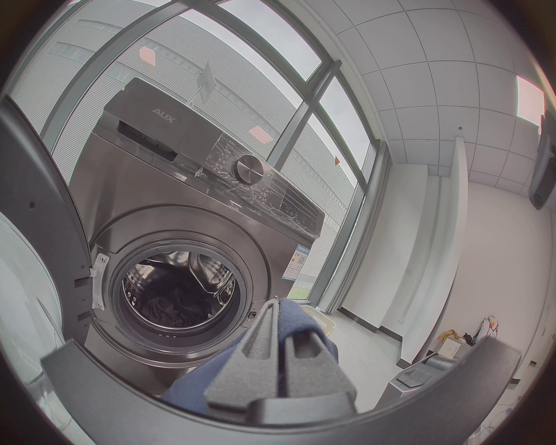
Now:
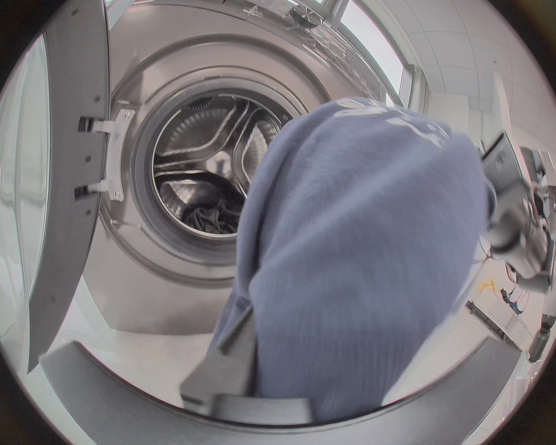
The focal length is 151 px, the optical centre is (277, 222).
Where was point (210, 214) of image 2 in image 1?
[166, 307]
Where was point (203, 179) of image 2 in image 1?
[163, 266]
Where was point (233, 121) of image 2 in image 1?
hidden
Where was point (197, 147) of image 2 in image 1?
hidden
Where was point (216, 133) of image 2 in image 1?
hidden
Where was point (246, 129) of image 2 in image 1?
hidden
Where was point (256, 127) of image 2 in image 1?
hidden
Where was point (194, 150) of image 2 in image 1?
hidden
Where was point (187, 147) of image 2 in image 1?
hidden
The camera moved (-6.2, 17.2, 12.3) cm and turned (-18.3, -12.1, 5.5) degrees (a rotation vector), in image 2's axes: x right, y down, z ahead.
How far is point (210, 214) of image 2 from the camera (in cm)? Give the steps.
Match in image 1: (166, 307)
Lens distortion: too large to triangulate
Depth by eye ~ 36.5 cm
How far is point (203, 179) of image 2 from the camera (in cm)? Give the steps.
Match in image 1: (163, 266)
Lens distortion: too large to triangulate
Depth by eye ~ 45.0 cm
